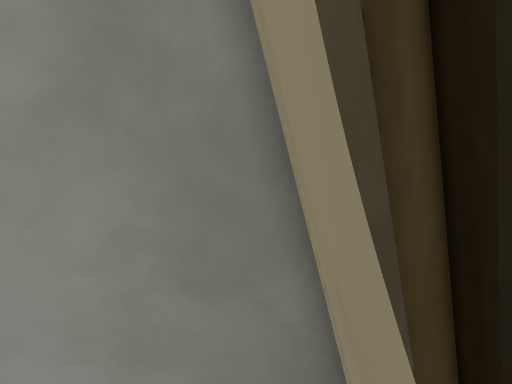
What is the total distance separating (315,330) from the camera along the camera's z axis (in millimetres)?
603

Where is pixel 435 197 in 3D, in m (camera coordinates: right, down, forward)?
(0.257, 0.008, 0.629)

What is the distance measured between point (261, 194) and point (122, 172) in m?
0.16

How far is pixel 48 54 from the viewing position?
16.77 inches

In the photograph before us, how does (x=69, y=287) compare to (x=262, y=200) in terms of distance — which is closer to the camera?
(x=262, y=200)

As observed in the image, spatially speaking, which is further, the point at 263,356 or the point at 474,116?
the point at 263,356

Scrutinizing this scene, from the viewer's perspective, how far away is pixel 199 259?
54.2 cm

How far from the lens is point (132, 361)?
617 mm

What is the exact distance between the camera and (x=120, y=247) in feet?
1.74

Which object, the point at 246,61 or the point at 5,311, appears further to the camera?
the point at 5,311

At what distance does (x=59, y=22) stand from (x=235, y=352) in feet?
1.52

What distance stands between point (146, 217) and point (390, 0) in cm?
37.9

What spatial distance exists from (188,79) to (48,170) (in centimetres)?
18.7

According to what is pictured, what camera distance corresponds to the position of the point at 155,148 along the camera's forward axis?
474 millimetres

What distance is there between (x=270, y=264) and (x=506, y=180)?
0.906 ft

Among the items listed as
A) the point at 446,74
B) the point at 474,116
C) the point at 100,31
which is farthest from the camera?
the point at 446,74

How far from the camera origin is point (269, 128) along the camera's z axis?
1.536 feet

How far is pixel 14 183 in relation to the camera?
1.597 feet

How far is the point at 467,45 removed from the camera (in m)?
0.44

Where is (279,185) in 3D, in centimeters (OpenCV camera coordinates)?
(2.7, -0.7, 49.9)

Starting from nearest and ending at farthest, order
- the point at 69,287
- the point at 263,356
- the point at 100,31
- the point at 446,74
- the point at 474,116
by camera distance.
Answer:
the point at 100,31 < the point at 474,116 < the point at 446,74 < the point at 69,287 < the point at 263,356

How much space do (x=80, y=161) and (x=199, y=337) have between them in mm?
287

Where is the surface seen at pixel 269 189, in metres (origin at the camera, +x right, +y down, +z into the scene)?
(0.015, -0.003, 0.501)
